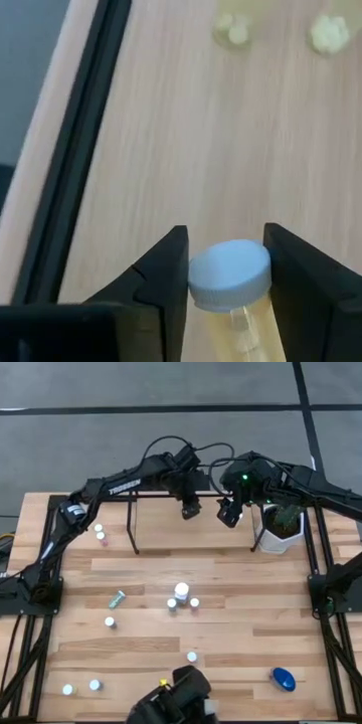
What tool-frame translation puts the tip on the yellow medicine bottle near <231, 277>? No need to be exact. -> 0.00 metres right / 0.00 metres down / 0.02 metres back
